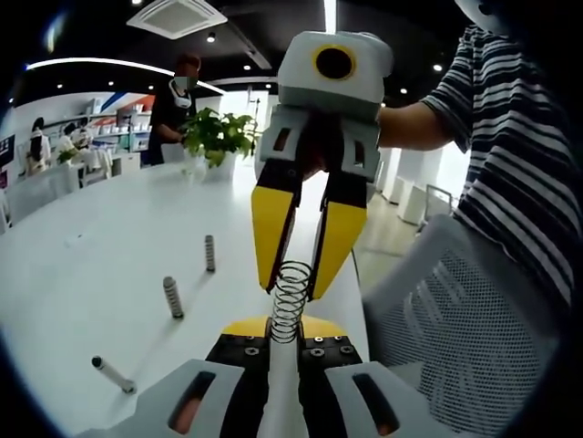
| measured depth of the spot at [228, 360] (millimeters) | 60 |
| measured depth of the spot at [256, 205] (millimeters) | 92 |
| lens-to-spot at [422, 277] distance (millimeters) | 200 |
